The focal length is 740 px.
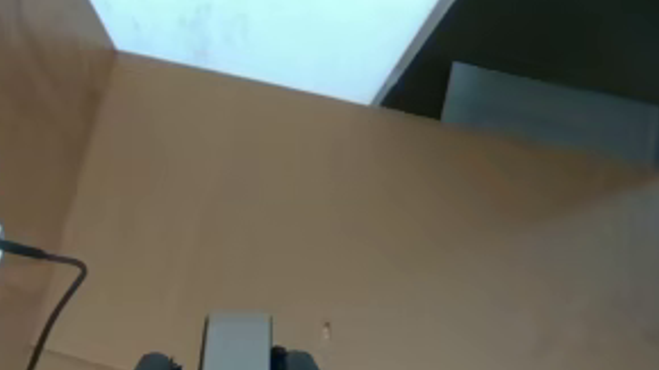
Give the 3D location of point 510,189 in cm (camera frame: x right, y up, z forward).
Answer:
(22.7, -0.4, 99.0)

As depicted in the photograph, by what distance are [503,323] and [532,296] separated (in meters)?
0.05

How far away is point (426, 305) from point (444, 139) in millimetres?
215

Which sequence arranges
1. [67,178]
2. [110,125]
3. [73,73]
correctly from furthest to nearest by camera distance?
[110,125], [67,178], [73,73]

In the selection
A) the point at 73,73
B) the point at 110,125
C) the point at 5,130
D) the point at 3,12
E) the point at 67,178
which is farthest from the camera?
the point at 110,125

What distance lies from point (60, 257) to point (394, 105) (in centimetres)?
47.5

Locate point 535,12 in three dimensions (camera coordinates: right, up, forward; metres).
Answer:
(0.238, 0.204, 0.893)

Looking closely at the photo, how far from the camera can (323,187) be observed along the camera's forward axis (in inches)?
38.14

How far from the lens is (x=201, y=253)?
36.96 inches

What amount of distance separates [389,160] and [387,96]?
83 mm

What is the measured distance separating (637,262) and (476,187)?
0.21 m

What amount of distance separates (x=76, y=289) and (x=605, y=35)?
72.3cm

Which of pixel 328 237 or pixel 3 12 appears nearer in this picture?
pixel 3 12

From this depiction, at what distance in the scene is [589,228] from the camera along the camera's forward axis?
0.99 meters

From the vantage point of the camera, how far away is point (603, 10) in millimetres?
874

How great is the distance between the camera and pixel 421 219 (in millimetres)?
973

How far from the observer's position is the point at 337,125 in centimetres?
98.6

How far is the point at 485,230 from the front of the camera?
38.45 inches

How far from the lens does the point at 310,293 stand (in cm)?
94.3

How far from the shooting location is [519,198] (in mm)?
988

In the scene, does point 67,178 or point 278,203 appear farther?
point 278,203

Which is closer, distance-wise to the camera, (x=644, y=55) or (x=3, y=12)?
(x=3, y=12)

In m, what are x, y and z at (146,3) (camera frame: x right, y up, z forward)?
(-0.203, 0.202, 0.791)
